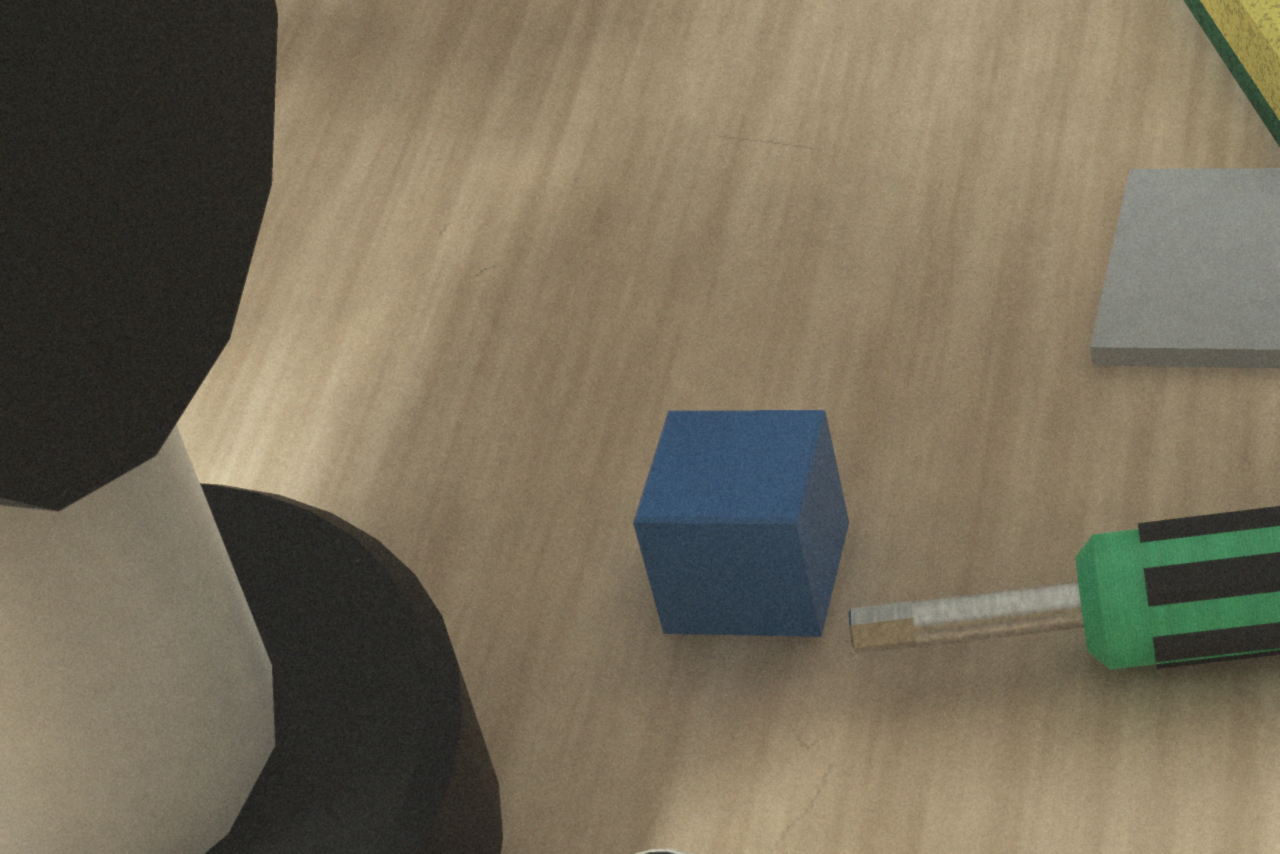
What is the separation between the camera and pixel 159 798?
430mm

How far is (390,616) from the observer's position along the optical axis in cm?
47.0

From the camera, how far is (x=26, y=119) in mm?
353

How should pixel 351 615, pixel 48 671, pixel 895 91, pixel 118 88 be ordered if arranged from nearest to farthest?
pixel 118 88, pixel 48 671, pixel 351 615, pixel 895 91

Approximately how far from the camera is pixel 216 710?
43.7 cm

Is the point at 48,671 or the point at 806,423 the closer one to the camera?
the point at 48,671

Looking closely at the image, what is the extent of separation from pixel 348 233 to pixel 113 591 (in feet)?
0.679

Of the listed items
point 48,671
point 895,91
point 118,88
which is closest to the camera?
point 118,88

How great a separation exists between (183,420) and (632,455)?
9.0 centimetres

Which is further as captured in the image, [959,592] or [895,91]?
[895,91]

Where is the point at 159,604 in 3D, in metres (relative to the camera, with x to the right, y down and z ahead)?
(-0.065, 0.024, 0.420)

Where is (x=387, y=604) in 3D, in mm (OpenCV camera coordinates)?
(-39, 27, 472)

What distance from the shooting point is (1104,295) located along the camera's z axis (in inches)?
21.30

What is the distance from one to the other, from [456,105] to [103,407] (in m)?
0.270

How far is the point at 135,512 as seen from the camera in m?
0.412

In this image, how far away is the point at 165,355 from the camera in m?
0.385

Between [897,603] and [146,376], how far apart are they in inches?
5.70

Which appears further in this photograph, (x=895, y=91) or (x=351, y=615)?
(x=895, y=91)

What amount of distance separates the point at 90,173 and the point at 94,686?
8.1 cm

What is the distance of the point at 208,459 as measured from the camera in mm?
563

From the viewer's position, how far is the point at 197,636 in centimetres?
43.0

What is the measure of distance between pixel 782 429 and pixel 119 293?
0.496ft

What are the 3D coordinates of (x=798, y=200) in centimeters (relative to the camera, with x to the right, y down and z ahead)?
(3.0, -4.3, 58.6)
